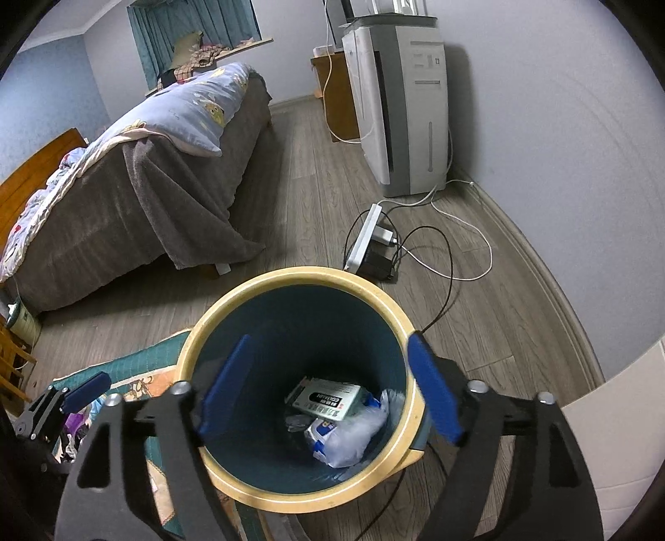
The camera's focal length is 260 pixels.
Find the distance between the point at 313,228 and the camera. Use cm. Approximately 77.6 centimetres.
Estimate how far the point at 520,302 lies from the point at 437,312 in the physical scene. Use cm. Approximately 21.7 centimetres.
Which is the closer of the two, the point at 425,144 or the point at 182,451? The point at 182,451.
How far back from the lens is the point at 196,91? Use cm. Approximately 62.0 centimetres.
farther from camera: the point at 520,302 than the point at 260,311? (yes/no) Yes.
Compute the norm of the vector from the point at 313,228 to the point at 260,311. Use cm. Approximately 50.3 centimetres.
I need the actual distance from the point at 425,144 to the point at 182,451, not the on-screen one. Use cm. Approximately 83.1 centimetres.
